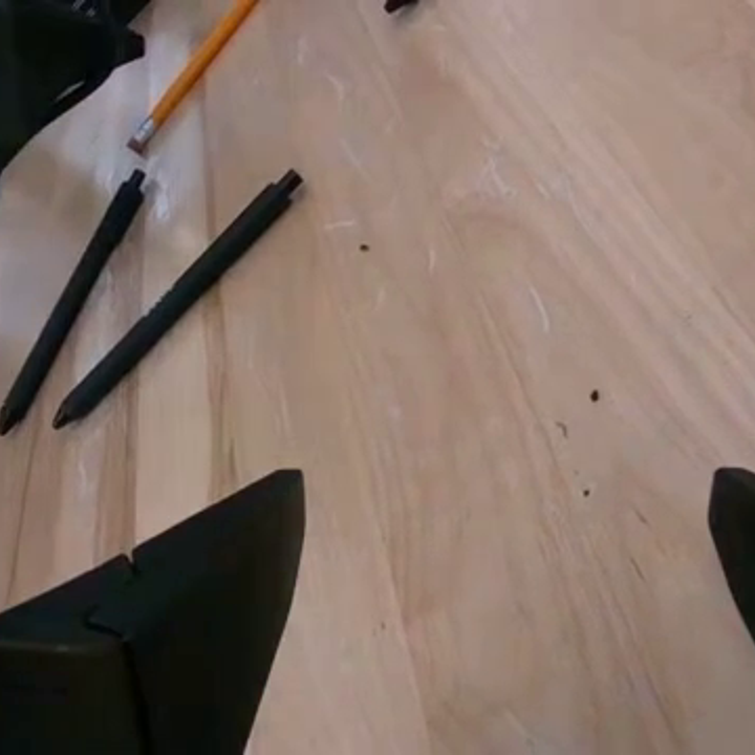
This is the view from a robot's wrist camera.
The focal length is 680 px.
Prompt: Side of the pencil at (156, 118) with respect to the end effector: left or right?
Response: Left.

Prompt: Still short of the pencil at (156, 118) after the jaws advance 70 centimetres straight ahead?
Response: No.

